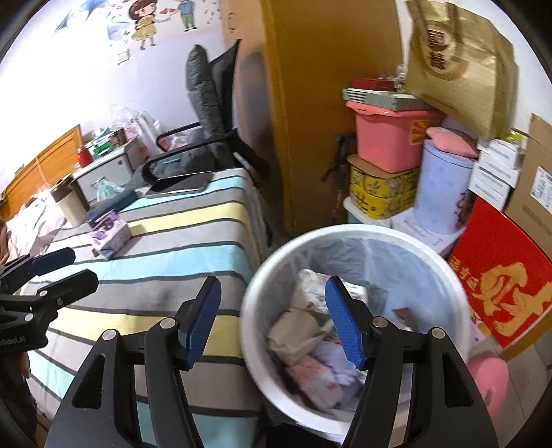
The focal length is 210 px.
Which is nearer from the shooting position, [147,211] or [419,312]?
[419,312]

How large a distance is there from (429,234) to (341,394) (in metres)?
0.55

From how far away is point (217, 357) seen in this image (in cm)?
15.7

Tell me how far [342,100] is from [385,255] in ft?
1.79

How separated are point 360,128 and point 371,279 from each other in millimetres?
506

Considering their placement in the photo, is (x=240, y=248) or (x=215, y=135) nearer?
(x=240, y=248)

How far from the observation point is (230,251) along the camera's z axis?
258 millimetres

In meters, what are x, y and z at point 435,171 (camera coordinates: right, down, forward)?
(0.443, -0.153, 0.428)

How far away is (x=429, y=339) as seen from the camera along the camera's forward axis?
57mm

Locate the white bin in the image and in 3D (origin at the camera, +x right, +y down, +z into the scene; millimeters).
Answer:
(255,331), at (-13, 91, 172)

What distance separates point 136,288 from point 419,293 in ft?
1.19

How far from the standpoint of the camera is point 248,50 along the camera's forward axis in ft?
1.78

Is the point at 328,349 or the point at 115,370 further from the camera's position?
the point at 328,349

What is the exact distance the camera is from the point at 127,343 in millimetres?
61

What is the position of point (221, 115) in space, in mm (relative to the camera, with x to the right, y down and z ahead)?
(-136, -314, 520)

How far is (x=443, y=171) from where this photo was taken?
1.318 feet

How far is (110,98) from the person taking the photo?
83.6cm

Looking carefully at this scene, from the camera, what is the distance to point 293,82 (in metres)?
0.50
